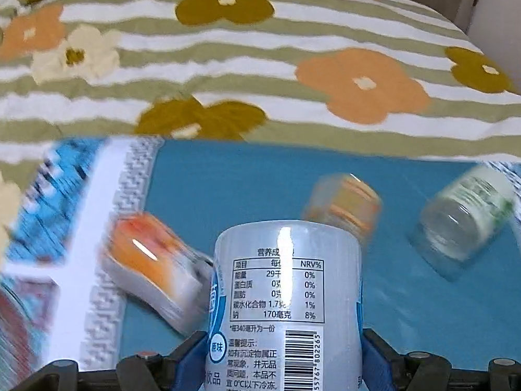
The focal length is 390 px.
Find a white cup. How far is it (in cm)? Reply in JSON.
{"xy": [284, 327], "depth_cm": 12.3}
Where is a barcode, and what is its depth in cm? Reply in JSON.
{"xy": [302, 360], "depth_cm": 12.0}
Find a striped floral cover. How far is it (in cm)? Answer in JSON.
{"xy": [290, 64], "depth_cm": 78.5}
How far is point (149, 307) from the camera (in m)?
0.295
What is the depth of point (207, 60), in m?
0.771
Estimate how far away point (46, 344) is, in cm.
26.6
